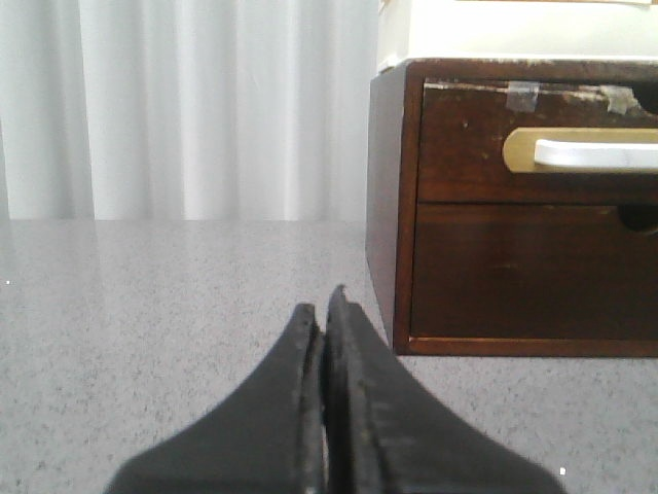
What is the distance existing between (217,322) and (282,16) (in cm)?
49.7

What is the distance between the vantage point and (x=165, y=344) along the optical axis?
1.310 ft

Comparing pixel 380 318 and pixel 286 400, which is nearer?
pixel 286 400

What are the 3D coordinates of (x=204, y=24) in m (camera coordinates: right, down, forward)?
(-0.184, -0.293, 0.744)

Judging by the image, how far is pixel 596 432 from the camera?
29.4 centimetres

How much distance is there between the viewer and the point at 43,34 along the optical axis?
0.743 meters

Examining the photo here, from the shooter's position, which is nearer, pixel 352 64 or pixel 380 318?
pixel 380 318

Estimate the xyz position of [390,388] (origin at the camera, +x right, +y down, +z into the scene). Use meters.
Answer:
(0.009, 0.024, 0.075)

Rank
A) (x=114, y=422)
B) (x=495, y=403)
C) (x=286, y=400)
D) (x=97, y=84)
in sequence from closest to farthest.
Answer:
(x=286, y=400) < (x=114, y=422) < (x=495, y=403) < (x=97, y=84)

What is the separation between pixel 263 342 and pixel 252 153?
448 millimetres

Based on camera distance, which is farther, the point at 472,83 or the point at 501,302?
the point at 501,302

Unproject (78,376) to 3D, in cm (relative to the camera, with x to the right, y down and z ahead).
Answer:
(-17.4, 10.5, 35.2)

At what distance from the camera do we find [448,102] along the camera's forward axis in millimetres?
337

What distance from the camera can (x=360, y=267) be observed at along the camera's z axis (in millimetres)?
593

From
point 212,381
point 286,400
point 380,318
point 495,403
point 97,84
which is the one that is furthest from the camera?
point 97,84

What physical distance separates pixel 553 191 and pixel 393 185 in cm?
11.1

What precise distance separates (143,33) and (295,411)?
0.789 metres

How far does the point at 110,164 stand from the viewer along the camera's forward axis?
2.606 ft

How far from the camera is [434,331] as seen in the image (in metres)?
0.376

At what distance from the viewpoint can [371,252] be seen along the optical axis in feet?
1.776

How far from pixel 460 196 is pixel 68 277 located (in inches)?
17.06

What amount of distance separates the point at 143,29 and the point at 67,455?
0.636m

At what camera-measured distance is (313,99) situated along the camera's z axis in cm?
77.7
